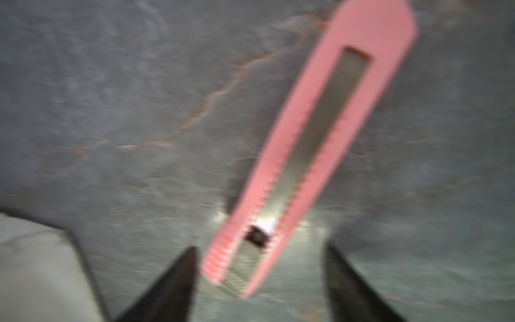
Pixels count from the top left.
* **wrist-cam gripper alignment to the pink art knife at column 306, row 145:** right by 1.8 centimeters and up by 6.1 centimeters
